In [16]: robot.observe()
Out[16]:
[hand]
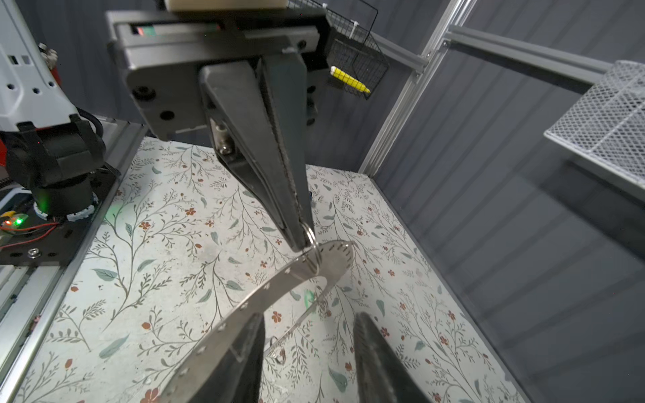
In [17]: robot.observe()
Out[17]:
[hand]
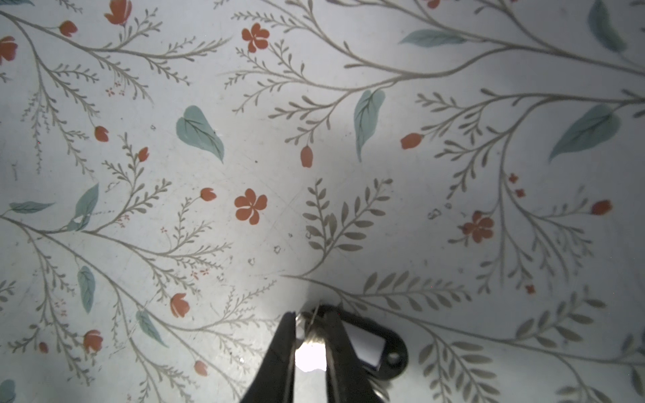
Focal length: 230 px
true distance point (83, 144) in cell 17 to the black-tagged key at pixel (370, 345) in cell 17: 7.1 inches
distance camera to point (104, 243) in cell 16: 13.8 inches
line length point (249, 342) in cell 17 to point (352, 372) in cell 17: 2.7 inches
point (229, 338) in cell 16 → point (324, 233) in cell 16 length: 17.9 inches
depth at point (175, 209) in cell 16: 17.5 inches
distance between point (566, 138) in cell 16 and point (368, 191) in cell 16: 19.0 inches
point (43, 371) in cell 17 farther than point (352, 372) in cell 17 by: 2.4 inches
